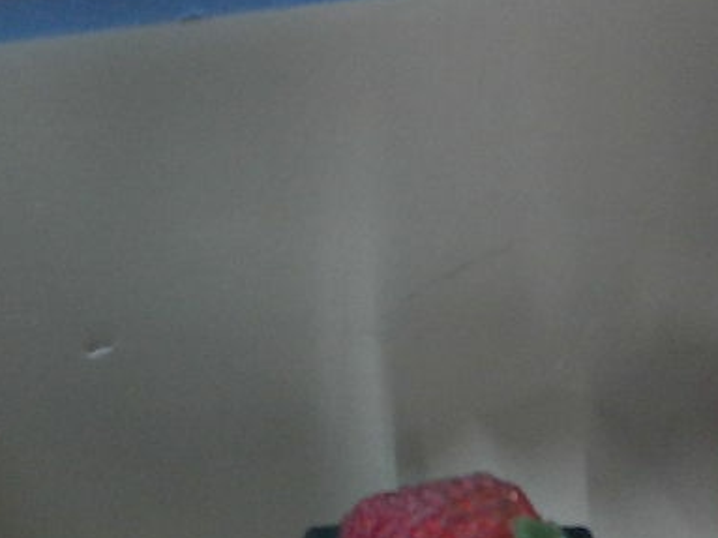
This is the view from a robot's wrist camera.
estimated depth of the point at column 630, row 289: 0.169 m.
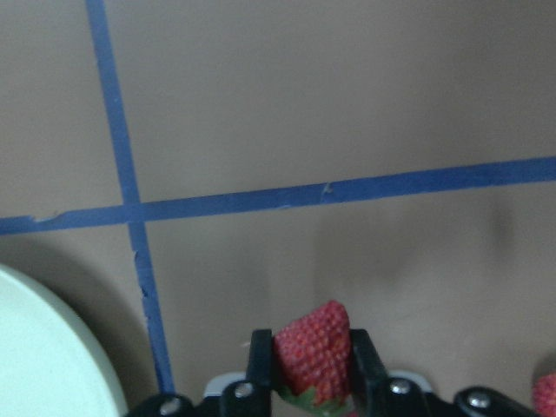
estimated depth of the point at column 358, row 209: 0.181 m.
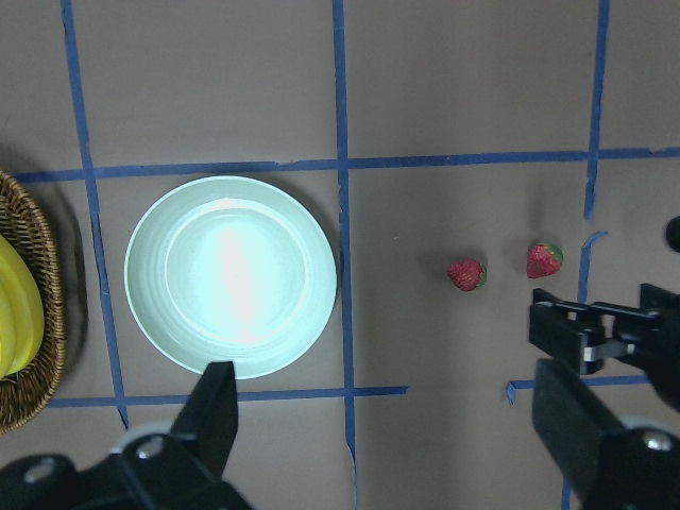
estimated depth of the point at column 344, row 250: 0.485 m.
